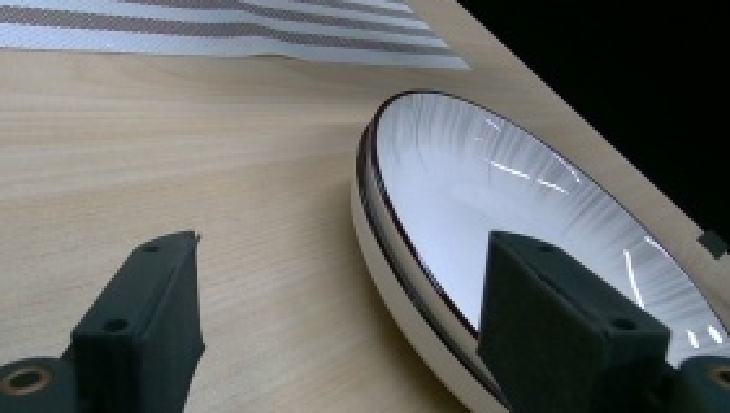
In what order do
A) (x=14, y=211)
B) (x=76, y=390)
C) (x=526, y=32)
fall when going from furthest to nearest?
(x=526, y=32), (x=14, y=211), (x=76, y=390)

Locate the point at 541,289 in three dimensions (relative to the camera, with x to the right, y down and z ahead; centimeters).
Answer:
(2.6, 1.3, 8.8)

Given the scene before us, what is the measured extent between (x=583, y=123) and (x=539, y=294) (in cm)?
48.4

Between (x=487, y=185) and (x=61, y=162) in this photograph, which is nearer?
(x=61, y=162)

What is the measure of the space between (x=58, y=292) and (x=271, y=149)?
0.377 ft

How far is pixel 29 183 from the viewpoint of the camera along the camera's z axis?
0.153 meters

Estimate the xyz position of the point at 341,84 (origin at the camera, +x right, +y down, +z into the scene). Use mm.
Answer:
(-14, -66, 311)

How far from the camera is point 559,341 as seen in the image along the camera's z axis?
8.3 cm

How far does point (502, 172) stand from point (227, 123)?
0.143 meters

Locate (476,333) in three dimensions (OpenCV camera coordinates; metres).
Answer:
(0.030, 0.035, 0.156)

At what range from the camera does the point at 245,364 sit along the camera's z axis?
0.506ft

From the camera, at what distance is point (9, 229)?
0.139 meters

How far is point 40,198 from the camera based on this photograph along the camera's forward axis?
0.498 feet

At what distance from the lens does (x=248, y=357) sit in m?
0.157

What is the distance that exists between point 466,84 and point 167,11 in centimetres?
23.4

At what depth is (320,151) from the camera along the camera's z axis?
252 mm

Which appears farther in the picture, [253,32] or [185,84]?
[253,32]

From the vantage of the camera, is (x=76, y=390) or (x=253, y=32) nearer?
(x=76, y=390)

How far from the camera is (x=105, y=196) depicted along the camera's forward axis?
0.544 feet

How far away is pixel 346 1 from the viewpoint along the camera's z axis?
1.336 feet

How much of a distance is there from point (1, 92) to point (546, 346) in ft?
0.575

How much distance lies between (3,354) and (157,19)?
17.7cm

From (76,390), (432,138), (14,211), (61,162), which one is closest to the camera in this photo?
(76,390)
